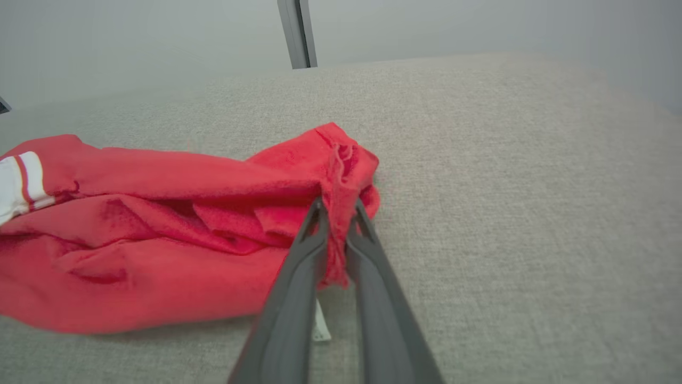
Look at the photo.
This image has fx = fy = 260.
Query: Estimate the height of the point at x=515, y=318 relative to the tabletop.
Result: around 0.0 centimeters
